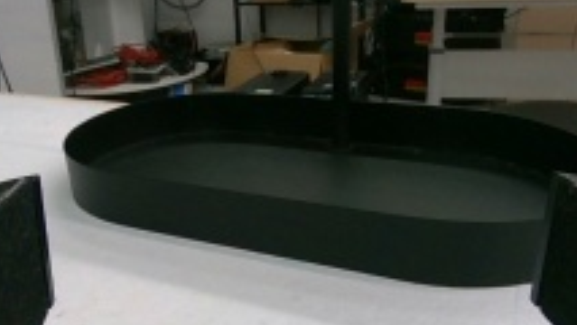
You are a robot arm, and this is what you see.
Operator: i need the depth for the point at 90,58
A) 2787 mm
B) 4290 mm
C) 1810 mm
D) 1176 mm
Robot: A)
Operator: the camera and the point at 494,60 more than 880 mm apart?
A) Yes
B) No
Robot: A)
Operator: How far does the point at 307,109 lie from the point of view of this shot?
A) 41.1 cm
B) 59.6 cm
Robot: A)
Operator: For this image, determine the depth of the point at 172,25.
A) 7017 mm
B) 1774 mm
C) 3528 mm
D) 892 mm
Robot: C)
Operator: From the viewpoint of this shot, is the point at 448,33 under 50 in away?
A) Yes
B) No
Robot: B)
